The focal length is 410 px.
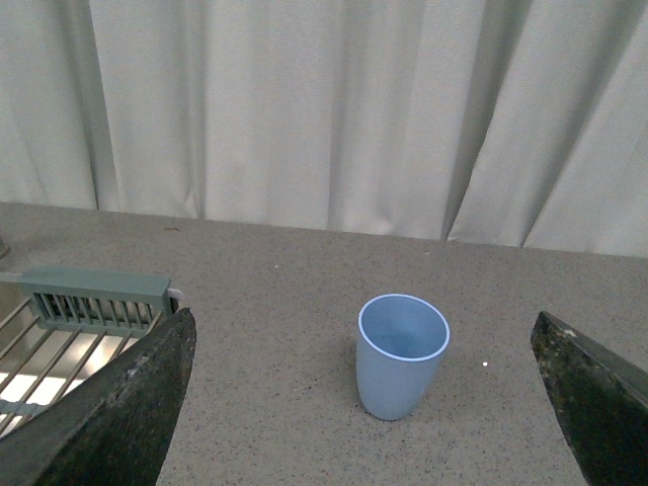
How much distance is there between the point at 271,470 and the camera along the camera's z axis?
1.109 ft

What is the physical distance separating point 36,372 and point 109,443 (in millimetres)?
466

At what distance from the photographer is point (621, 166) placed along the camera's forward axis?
1.833 ft

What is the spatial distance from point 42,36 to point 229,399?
536 mm

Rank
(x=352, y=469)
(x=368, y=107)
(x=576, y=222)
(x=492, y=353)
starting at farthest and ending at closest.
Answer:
(x=576, y=222)
(x=368, y=107)
(x=492, y=353)
(x=352, y=469)

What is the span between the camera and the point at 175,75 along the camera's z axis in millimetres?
564

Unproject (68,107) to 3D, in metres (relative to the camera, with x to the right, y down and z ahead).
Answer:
(-0.376, -0.208, 0.590)

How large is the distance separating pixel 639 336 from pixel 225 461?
513mm

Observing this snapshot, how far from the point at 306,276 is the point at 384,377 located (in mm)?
247

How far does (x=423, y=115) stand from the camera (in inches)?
21.78

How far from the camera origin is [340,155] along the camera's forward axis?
23.88 inches

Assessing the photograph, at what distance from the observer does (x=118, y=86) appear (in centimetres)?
55.8

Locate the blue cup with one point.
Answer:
(401, 353)

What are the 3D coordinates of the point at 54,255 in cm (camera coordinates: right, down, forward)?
(-38.3, 0.9, 56.9)

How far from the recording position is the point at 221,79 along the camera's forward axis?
55.0 centimetres

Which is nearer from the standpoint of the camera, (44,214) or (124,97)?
(124,97)

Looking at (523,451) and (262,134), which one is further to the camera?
(262,134)

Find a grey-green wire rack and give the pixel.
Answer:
(82, 304)

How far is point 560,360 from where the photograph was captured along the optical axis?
3.45 inches
